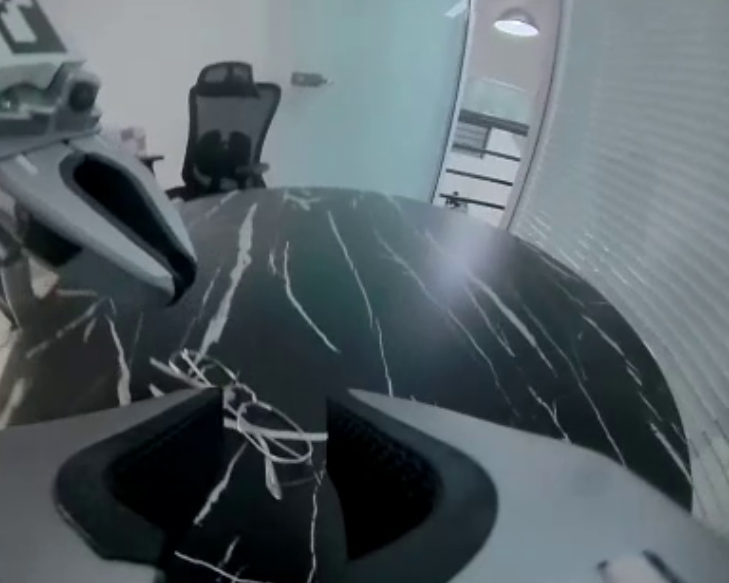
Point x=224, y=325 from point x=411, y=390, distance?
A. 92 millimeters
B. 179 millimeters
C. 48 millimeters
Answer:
B.
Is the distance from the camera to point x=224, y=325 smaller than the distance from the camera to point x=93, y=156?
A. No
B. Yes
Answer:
A.
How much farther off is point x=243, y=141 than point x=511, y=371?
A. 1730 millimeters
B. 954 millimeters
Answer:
B.
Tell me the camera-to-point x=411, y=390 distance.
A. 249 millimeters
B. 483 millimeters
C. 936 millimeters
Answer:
A.
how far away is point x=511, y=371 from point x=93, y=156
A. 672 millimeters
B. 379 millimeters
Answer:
B.
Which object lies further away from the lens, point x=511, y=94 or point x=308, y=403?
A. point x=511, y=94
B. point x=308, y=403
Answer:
A.
